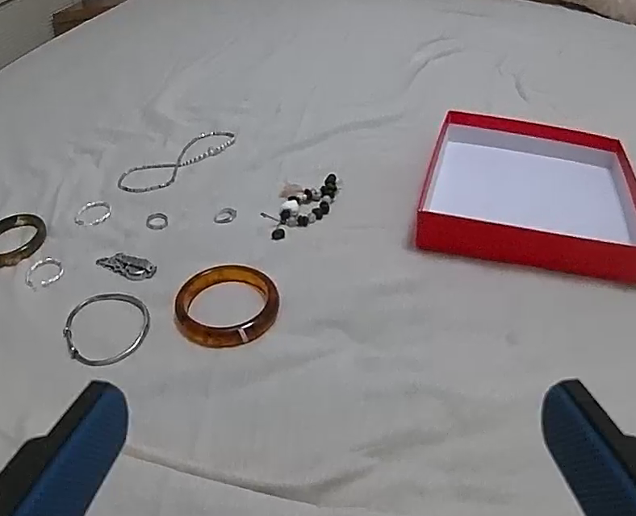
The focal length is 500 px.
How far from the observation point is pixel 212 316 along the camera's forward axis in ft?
1.178

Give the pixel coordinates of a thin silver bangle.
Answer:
[106, 328]

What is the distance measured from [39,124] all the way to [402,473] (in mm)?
684

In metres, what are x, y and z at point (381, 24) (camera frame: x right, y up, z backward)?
(0.130, 0.489, -0.956)

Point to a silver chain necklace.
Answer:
(169, 172)

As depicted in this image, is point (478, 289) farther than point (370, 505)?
Yes

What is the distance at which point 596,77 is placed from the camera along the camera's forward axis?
2.481 feet

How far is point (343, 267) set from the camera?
1.293 ft

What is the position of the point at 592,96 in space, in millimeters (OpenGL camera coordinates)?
(442, 259, -685)

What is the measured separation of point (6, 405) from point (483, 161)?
1.643 feet

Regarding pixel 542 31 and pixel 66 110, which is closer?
pixel 66 110

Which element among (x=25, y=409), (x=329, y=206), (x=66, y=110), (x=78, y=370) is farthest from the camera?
(x=66, y=110)

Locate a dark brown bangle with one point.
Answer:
(12, 239)

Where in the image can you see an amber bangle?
[226,304]

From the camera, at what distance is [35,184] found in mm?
514

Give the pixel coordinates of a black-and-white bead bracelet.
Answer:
(307, 205)

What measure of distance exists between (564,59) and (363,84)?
45.8 cm

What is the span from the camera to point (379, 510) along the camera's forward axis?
0.803 ft

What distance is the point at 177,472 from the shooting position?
26.2 cm

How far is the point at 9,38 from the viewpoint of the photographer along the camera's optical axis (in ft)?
4.958

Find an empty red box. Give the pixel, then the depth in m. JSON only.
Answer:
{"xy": [536, 197], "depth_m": 0.457}

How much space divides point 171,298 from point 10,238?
0.215 metres

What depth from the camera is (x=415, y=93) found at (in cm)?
66.3
